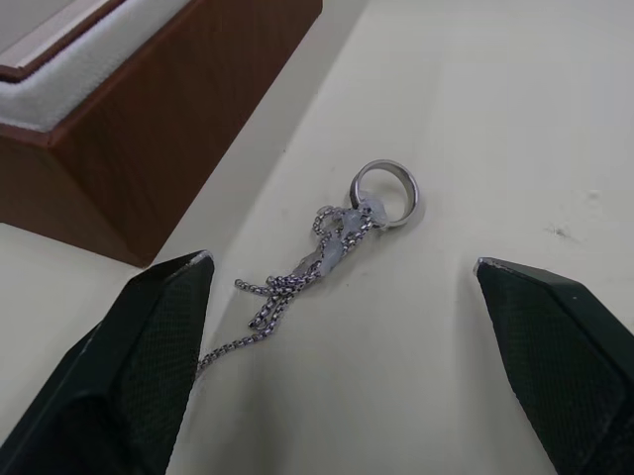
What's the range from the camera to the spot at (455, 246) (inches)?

4.7 inches

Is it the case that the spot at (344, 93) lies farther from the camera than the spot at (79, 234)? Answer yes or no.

yes

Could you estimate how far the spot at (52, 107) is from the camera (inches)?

3.2 inches

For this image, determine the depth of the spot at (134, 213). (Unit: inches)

4.2 inches

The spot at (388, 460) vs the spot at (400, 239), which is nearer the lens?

the spot at (388, 460)

